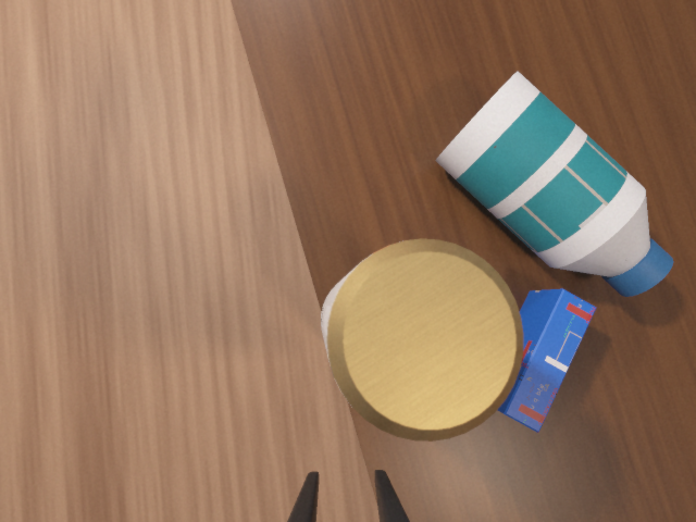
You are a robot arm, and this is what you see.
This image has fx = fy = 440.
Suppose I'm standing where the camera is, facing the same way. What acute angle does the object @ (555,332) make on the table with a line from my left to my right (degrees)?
61 deg

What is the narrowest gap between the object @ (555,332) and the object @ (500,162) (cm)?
1.1 cm

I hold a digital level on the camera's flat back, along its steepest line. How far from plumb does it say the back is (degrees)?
83 deg

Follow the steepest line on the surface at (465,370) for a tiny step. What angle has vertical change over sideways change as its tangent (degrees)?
0 deg

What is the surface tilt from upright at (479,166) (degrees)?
29 deg

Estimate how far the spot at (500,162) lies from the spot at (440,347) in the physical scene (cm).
12.6 cm

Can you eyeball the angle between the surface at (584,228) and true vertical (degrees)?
54 deg

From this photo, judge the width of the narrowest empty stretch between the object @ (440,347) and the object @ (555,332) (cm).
4.8 cm

